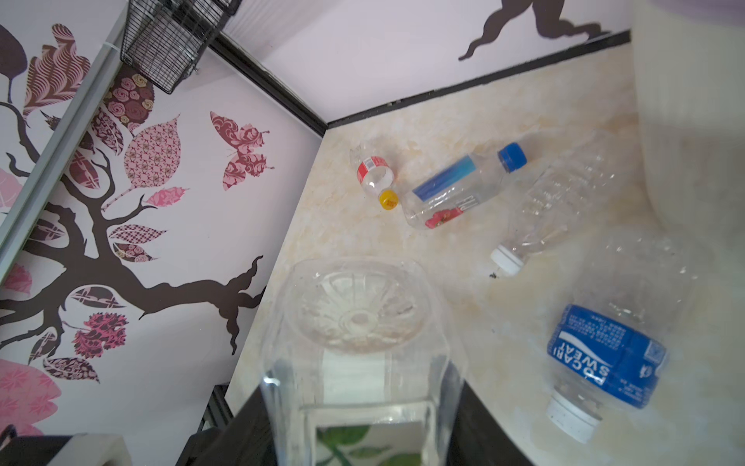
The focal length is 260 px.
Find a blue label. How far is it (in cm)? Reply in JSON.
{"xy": [601, 348], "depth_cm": 19.3}
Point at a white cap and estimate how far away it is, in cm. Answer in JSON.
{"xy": [575, 421], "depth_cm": 20.2}
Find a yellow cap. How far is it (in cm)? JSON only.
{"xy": [389, 199], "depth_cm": 43.6}
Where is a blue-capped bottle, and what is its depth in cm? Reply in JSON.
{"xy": [469, 181], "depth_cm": 36.4}
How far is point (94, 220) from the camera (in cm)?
50.2
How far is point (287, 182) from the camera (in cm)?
76.8
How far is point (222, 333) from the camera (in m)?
0.687
